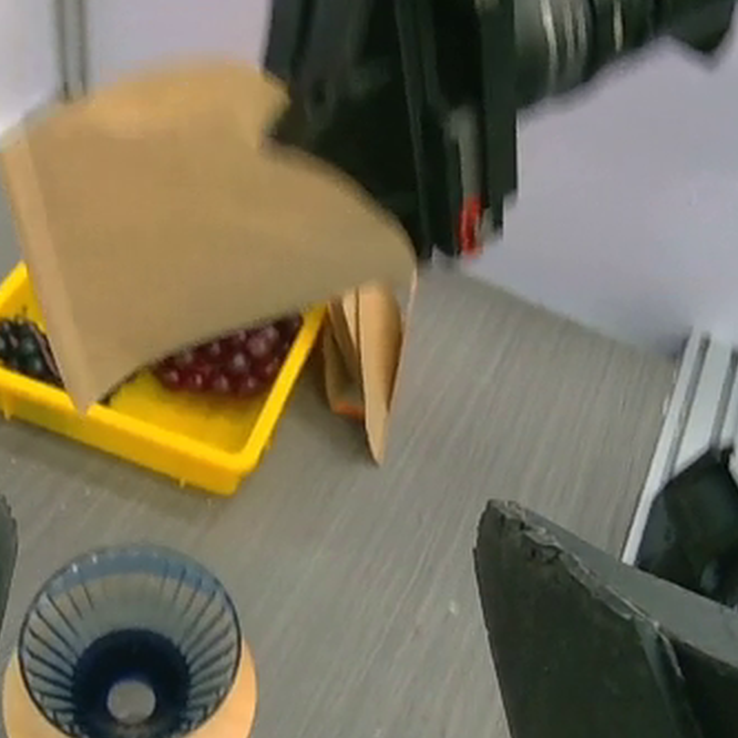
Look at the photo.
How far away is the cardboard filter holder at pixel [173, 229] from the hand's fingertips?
Approximately 13.1 cm.
